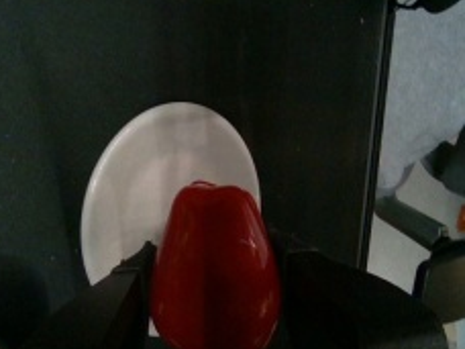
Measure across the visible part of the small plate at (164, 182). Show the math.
Real size ≈ 9.4 cm
Edge pixels: (83, 214), (242, 140)
Size in pixels = √((242 - 83)² + (214 - 140)²) = 175 px
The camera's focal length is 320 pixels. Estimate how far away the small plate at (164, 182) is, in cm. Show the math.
Depth = focal length × real size / size in pixels = 320 × 9.4 / 175 = 17.2 cm
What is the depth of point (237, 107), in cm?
19.8
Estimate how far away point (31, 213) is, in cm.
16.6
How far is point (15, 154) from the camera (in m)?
0.16
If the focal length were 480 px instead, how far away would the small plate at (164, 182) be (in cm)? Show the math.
Depth = focal length × real size / size in pixels = 480 × 9.4 / 175 = 25.8 cm
